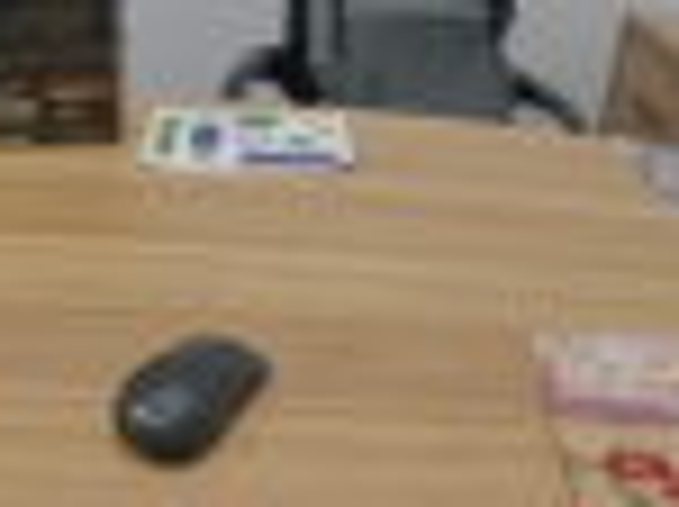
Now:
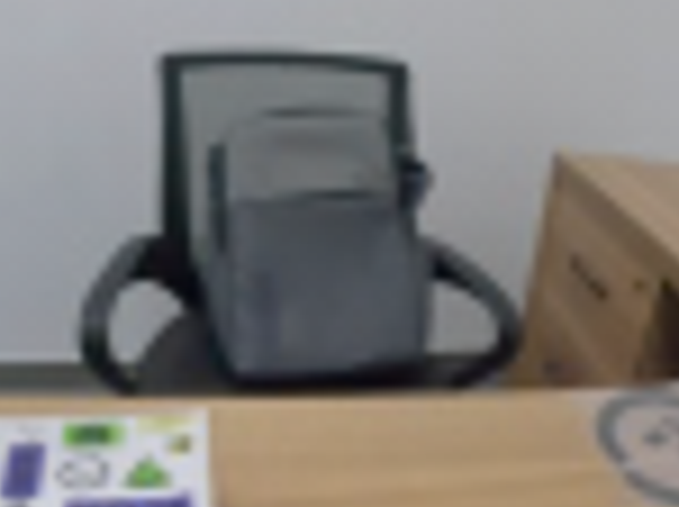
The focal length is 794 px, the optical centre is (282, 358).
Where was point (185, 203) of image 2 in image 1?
[307, 21]
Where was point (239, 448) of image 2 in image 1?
[368, 135]
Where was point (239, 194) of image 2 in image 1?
[356, 11]
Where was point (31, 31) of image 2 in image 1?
out of view
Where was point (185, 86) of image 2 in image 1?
out of view
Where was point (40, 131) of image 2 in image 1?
out of view
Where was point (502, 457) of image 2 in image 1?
[563, 163]
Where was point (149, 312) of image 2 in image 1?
hidden
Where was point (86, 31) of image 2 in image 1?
out of view
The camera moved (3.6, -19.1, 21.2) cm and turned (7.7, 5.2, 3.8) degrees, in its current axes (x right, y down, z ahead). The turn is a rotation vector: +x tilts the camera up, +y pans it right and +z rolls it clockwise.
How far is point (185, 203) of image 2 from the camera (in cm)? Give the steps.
Same point in image 1: (307, 21)
Lens distortion: too large to triangulate
Estimated depth ≈ 125.5 cm
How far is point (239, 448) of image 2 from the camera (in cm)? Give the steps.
Same point in image 1: (368, 135)
Lens distortion: too large to triangulate
Estimated depth ≈ 60.4 cm
